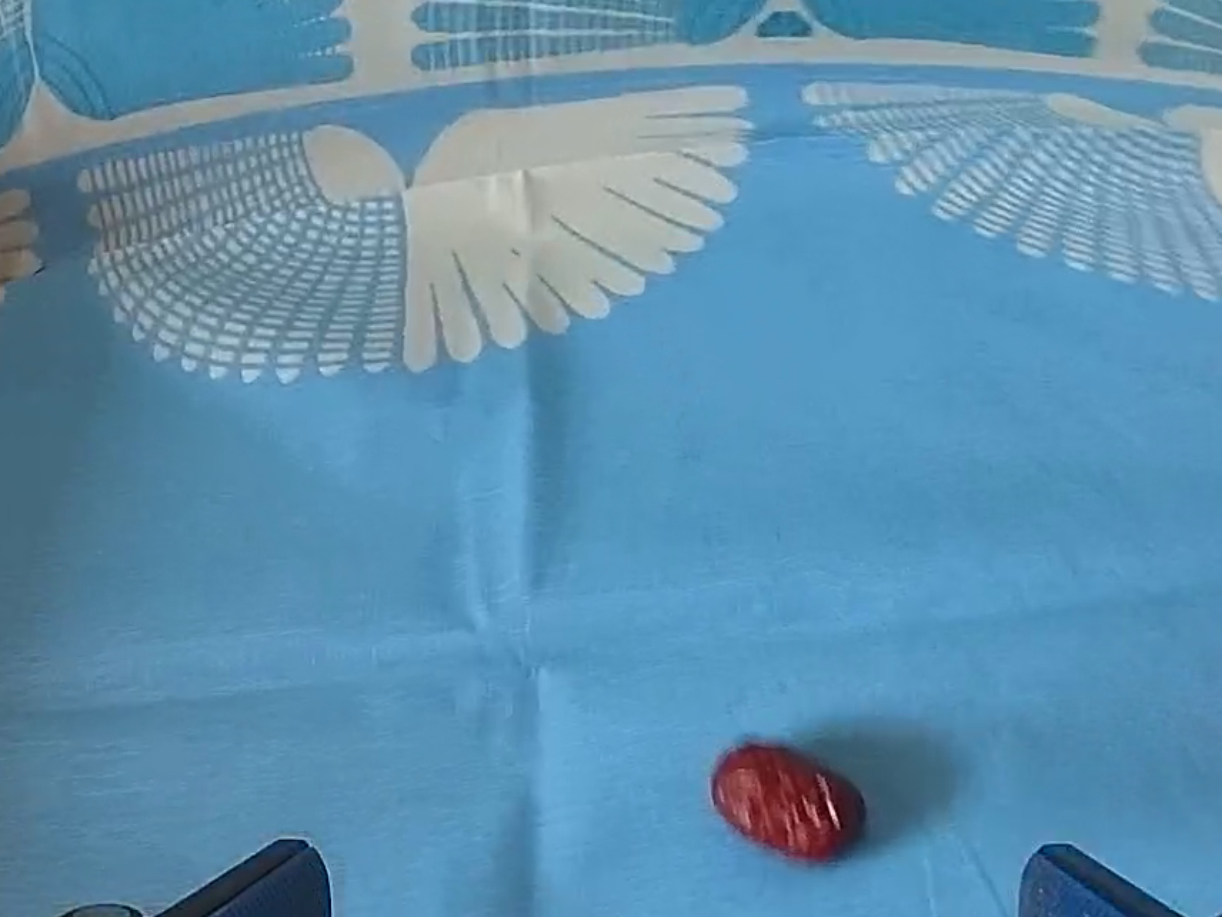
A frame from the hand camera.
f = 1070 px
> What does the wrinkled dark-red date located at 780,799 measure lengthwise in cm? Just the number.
3.4
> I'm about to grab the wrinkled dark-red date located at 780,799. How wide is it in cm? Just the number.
2.1
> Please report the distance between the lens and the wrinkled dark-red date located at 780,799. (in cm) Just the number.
21.8
